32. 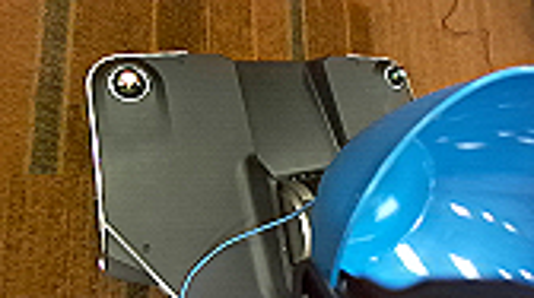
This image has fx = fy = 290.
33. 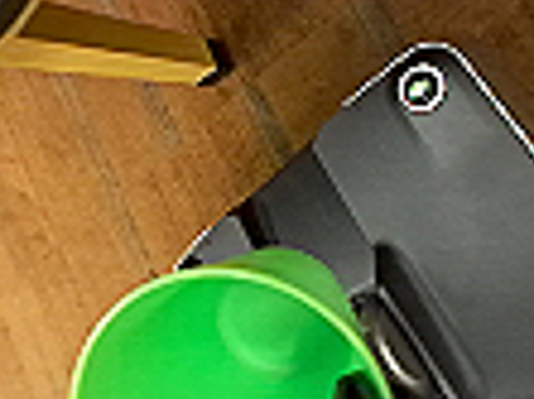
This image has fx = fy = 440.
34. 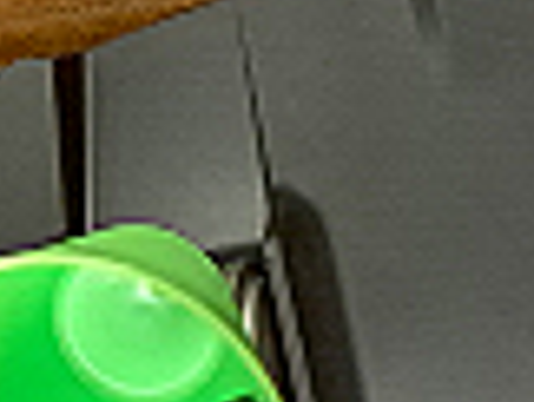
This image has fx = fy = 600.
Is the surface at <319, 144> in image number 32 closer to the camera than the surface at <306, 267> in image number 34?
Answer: No
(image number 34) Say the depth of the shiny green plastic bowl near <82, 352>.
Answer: 17.8 centimeters
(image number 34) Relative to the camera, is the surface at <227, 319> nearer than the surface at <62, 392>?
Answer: Yes
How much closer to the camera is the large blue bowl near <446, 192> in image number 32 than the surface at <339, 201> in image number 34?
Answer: 25.1 centimeters
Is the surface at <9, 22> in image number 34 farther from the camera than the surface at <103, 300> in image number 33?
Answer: No
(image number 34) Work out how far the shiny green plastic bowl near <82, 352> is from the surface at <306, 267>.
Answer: 26.0 centimeters
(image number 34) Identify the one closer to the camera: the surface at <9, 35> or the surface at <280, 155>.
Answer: The surface at <280, 155>
